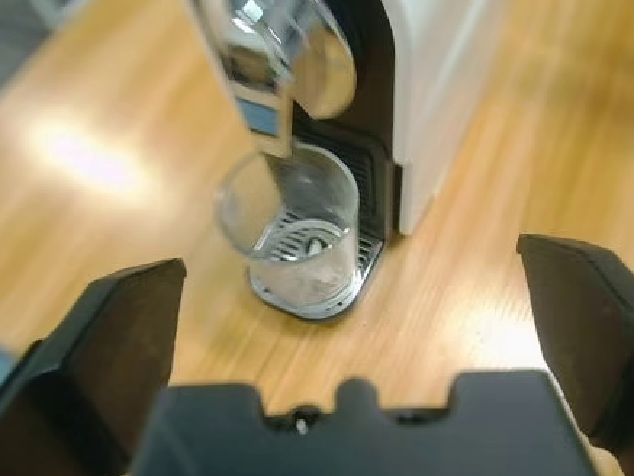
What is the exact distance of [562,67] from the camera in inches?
14.96

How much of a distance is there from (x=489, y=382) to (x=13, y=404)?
0.072 m

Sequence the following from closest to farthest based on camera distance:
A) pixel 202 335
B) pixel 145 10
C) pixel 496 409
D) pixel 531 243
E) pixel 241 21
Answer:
pixel 496 409, pixel 531 243, pixel 241 21, pixel 202 335, pixel 145 10

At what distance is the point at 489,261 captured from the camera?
1.005 feet

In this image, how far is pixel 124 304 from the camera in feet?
0.309

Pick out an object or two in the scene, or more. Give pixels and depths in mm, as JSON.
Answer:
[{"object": "metal drip grille", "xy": [370, 251], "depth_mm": 295}]

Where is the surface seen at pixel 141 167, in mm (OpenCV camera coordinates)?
(-149, -58, 391)

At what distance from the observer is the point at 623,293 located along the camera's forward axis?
7.7 cm

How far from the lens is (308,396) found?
0.280 meters

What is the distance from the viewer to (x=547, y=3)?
0.417 meters

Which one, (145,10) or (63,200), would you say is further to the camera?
(145,10)

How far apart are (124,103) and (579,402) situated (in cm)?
44.4

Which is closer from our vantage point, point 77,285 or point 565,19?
point 77,285

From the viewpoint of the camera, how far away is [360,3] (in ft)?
0.520

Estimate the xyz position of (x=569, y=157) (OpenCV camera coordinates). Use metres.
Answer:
(0.201, -0.064, 0.337)

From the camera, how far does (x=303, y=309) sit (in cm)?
28.2

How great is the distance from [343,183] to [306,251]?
6.6 cm

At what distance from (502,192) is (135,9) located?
414 millimetres
